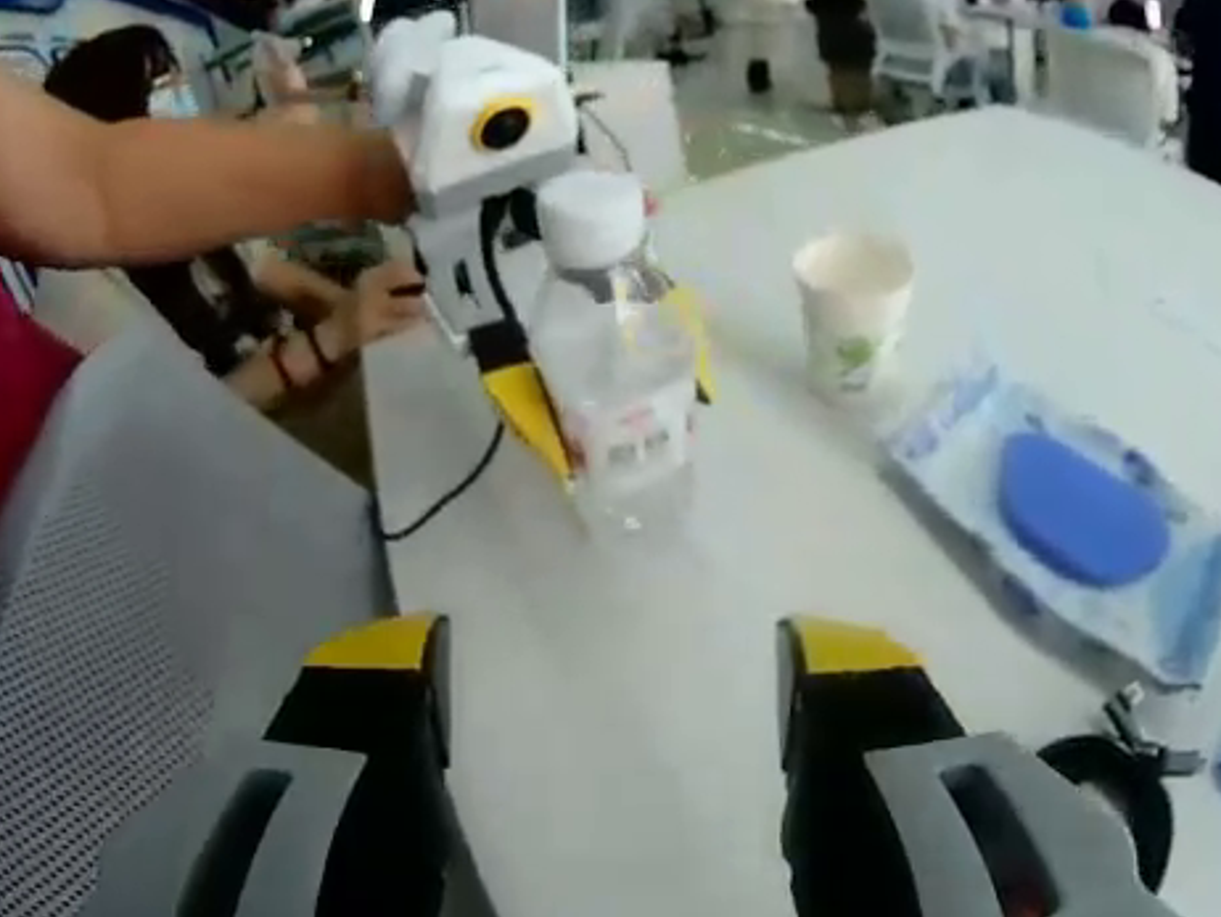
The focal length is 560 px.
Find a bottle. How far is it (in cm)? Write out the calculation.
Position in the image: (609, 347)
Edges: (543, 373), (691, 331)
Size in pixels = sqrt((691 - 543)^2 + (373 - 331)^2) = 154 px
Actual size: about 5.3 cm
Depth = focal length * actual size / size in pixels = 560 * 5.3 / 154 = 19.3 cm
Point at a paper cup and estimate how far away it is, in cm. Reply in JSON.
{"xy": [854, 276], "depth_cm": 29.9}
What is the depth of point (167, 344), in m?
0.235
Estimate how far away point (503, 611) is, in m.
0.251
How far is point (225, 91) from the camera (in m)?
3.483
